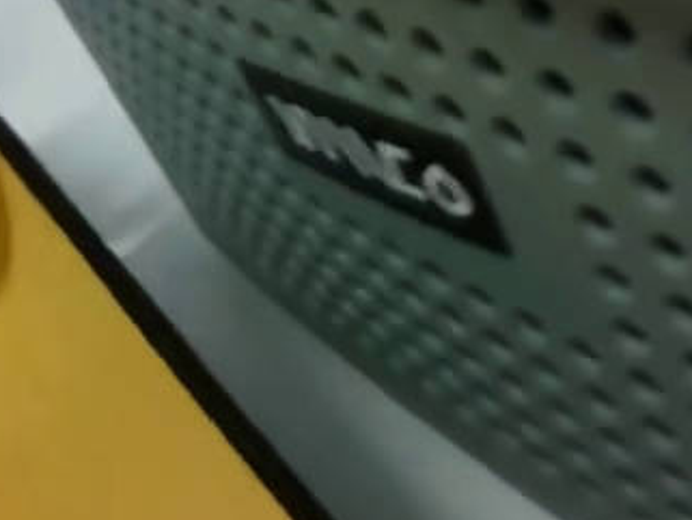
(1) Looking at this photo, is pixel (154, 193) or pixel (374, 35) farther from where the picture was taken?
Solution: pixel (154, 193)
(2) Looking at this photo, is pixel (298, 14) or pixel (139, 234) farther from where the picture was taken?
Solution: pixel (139, 234)
(3) Looking at this photo, is pixel (684, 74) or pixel (233, 16) farther from where the picture was taken?
Solution: pixel (233, 16)
(4) Compute the depth of pixel (600, 72) in camera coordinates. (Unit: cm)
Solution: 14.2 centimeters
